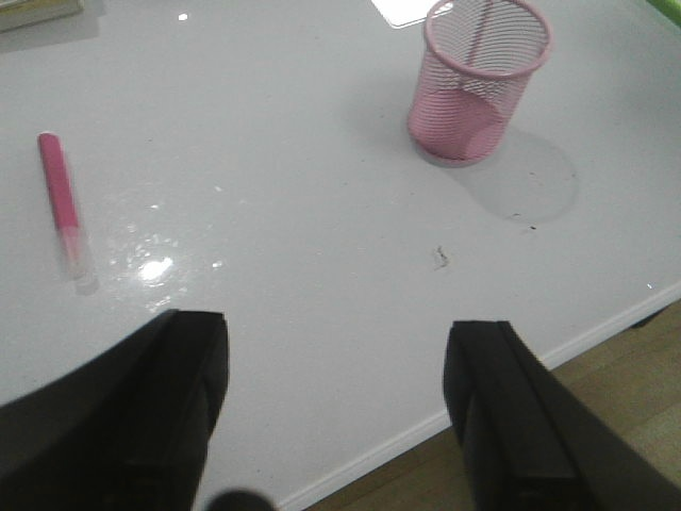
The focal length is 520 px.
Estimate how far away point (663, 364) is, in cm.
113.7
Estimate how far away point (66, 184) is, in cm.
40.2
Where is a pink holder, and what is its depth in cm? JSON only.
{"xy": [485, 45], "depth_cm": 41.7}
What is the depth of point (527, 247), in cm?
39.2
